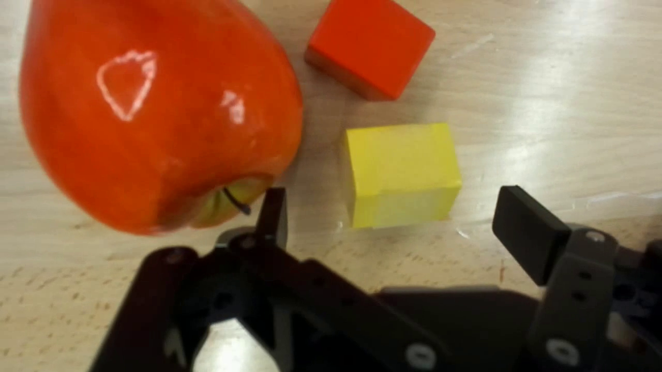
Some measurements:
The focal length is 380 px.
Find the distance between the apple at (160, 118) and the camera.
Answer:
It's about 9.2 cm away.
What distance separates pixel (374, 53) from the camera?
Answer:
Roughly 12.9 cm.
how far away is pixel (491, 323) from the camera in this shot
Answer:
It's 8.4 cm away.
The yellow block at (403, 168) is how far from pixel (281, 341)?
Answer:
It comes to 7.3 cm.
What distance separates the yellow block at (403, 168) from the camera?
Answer:
13.8 cm from the camera.
